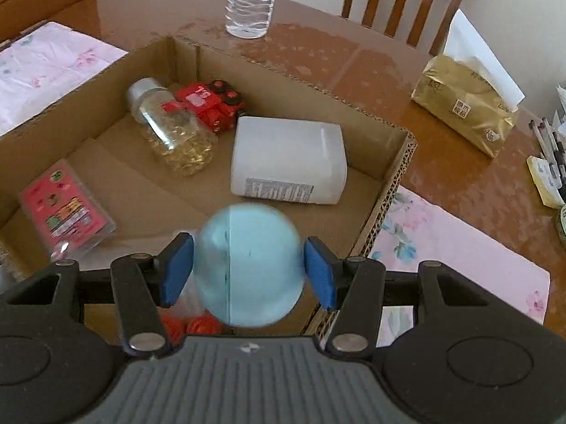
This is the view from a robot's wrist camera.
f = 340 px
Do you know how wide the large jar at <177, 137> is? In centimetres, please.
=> ~4.1 centimetres.
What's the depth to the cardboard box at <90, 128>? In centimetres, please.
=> ~28.6 centimetres.
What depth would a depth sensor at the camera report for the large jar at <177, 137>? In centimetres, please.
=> ~26.1 centimetres.
